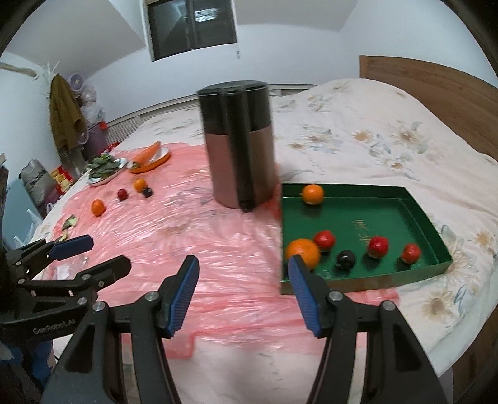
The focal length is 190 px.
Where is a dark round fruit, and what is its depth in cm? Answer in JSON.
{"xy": [346, 258], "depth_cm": 22.2}
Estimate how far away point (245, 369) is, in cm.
14.4
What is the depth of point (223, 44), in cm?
139.3
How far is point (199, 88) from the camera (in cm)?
169.4
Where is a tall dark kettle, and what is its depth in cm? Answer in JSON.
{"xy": [234, 108], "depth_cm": 21.6}
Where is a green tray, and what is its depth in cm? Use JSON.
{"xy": [357, 213], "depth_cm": 31.6}
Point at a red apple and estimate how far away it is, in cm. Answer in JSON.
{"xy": [377, 249], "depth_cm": 21.8}
